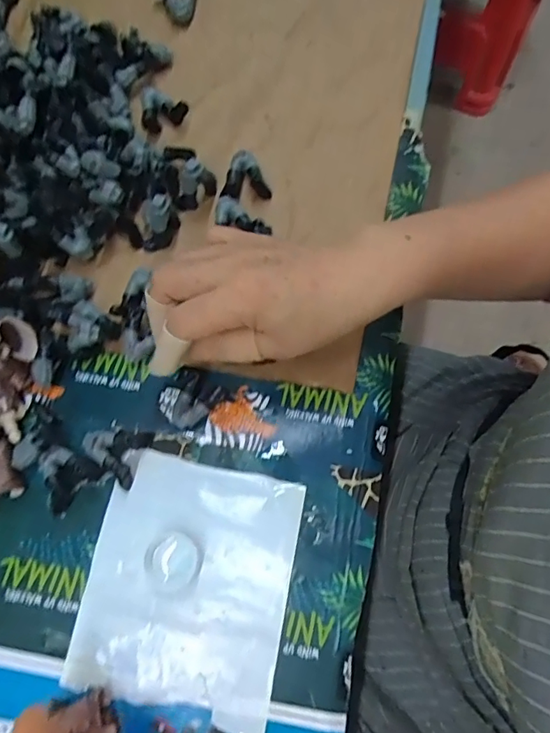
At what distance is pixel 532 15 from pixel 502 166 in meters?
0.320

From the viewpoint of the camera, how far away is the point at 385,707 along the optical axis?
14.67 inches

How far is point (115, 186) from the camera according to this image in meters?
0.367

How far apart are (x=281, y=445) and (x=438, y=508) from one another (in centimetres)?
13.2

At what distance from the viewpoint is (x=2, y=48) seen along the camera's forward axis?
434 mm

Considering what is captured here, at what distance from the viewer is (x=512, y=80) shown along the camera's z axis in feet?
4.496

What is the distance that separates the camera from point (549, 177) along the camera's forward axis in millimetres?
316

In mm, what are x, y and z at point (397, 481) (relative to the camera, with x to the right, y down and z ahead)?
(101, 94, 406)

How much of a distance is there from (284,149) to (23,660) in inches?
15.51

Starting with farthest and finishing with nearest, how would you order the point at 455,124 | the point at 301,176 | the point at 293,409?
the point at 455,124 > the point at 301,176 > the point at 293,409

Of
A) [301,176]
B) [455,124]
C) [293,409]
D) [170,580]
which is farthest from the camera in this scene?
[455,124]

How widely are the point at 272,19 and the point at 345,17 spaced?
0.063 metres

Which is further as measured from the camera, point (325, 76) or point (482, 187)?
point (482, 187)

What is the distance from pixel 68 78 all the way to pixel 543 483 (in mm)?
411

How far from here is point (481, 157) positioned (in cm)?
132.3

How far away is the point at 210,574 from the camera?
0.979ft

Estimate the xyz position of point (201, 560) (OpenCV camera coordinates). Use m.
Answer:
(-0.045, 0.119, 0.301)

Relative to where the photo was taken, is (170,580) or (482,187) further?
(482,187)

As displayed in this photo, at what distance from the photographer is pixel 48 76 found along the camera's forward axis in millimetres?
386

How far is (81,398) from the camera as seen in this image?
13.51 inches

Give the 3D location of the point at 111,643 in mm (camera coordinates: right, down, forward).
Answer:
(-97, 165, 291)

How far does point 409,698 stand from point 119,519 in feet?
0.807

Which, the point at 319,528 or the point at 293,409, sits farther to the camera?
the point at 293,409
